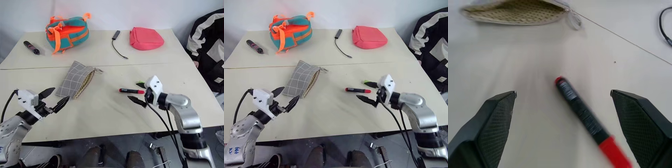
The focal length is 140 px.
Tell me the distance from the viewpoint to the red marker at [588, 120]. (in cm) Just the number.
15.9

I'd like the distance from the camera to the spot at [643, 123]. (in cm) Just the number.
6.5

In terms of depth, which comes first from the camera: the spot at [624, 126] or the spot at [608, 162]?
spot at [624, 126]

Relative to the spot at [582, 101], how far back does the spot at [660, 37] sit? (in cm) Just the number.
9.2

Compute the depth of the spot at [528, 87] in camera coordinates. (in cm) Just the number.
18.7

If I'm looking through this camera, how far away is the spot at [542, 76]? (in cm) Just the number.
19.8

